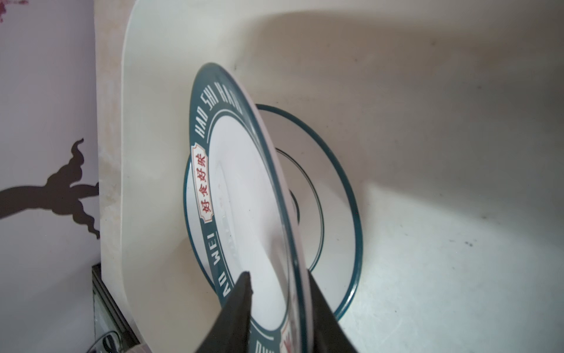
How far is point column 403, row 133 from where the picture was taken? Answer in inches. 4.5
10 inches: is point column 319, row 176 farther than that from the camera? No.
closer one? point column 488, row 339 / point column 68, row 284 point column 488, row 339
Distance to point column 372, row 146 exceeds distance to point column 271, row 176 by how much? Answer in inches. 2.2
How far away does point column 510, row 286 sit from the point where this was shot? Answer in inches. 3.9
